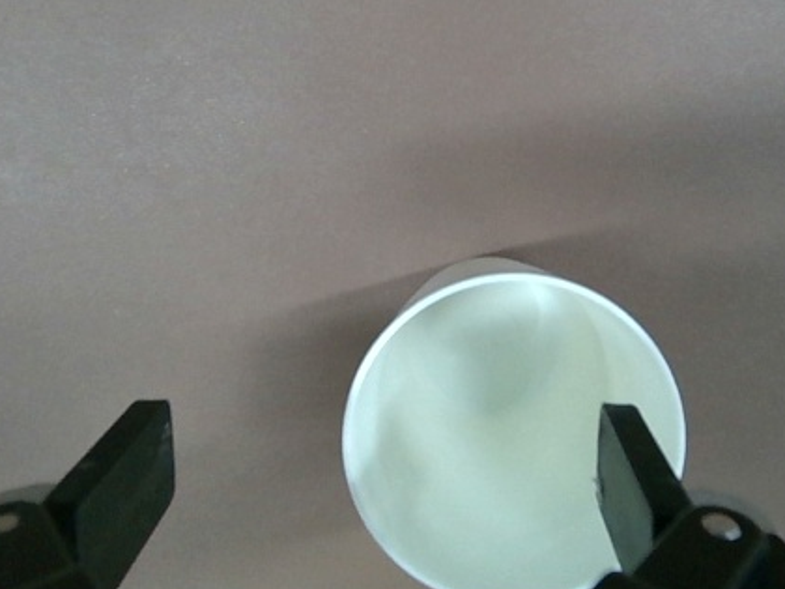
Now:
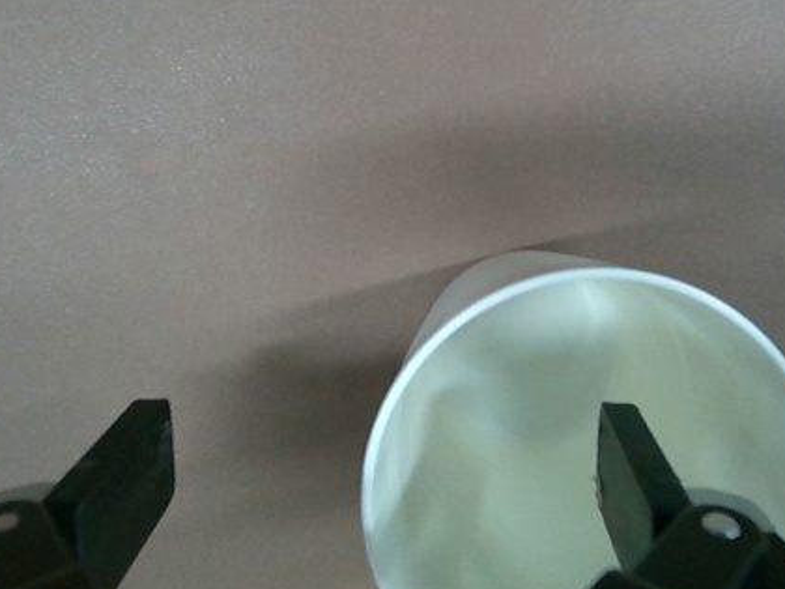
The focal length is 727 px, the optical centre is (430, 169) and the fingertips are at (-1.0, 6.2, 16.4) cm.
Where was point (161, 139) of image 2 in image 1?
[188, 171]
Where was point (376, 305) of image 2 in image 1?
[365, 304]
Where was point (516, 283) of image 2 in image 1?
[466, 280]
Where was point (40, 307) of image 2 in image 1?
[93, 309]
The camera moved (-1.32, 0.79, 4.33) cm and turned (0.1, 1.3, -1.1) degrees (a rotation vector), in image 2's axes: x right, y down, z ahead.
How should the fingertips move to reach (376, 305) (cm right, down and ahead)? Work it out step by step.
Match in image 1: (365, 304)
Lens distortion: small
With the camera's turn undone = (365, 304) rotated by (-0.1, -1.3, 1.1) degrees = (346, 304)
Disparity in x = 346 - 376 = -30 px
Pixels from centre = 346 - 430 = -84 px
Depth = (focal length * move right - pixels from centre * move ahead) / disparity = (727 * (-1.32) - (-84) * 4.33) / (-30) = (-959.64 - (-363.72)) / (-30) = -595.92 / (-30) = 19.9 cm
Right of the camera = (x - centre x) * depth / focal length = (376 - 430) * 19.9 / 727 = -1.5 cm
Down from the camera = (y - centre y) * depth / focal length = (305 - 169) * 19.9 / 727 = 3.7 cm
From the fingertips = (right, down, depth) - fingertips = (-1.5, 3.7, 19.9) - (-1.0, 6.2, 16.4) = (-0.5, -2.5, 3.5) cm
Would closing now pinch that exact spot? no
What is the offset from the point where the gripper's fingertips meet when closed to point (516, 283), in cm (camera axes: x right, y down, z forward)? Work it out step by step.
Match in image 1: (466, 280)
Lens distortion: small
With the camera's turn undone = (466, 280) rotated by (-0.1, -1.3, 1.1) degrees = (447, 282)
Disparity in x = 447 - 516 = -69 px
Pixels from centre = 447 - 430 = 17 px
Depth = (focal length * move right - pixels from centre * move ahead) / disparity = (727 * (-1.32) - 17 * 4.33) / (-69) = (-959.64 - 73.61) / (-69) = -1033.25 / (-69) = 15.0 cm
Right of the camera = (x - centre x) * depth / focal length = (516 - 430) * 15.0 / 727 = 1.8 cm
Down from the camera = (y - centre y) * depth / focal length = (283 - 169) * 15.0 / 727 = 2.4 cm
From the fingertips = (right, down, depth) - fingertips = (1.8, 2.4, 15.0) - (-1.0, 6.2, 16.4) = (2.8, -3.8, -1.4) cm
Would closing now pinch that exact spot? no
